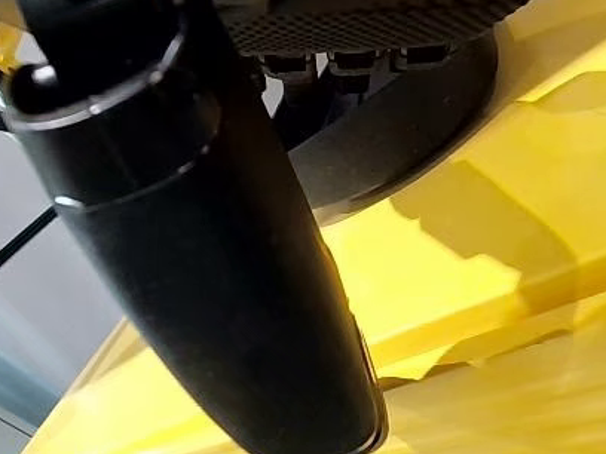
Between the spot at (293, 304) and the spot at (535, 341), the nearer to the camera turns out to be the spot at (293, 304).
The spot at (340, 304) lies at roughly 7.4cm from the camera.
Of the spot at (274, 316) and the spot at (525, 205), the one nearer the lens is the spot at (274, 316).
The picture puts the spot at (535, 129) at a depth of 14.4cm.
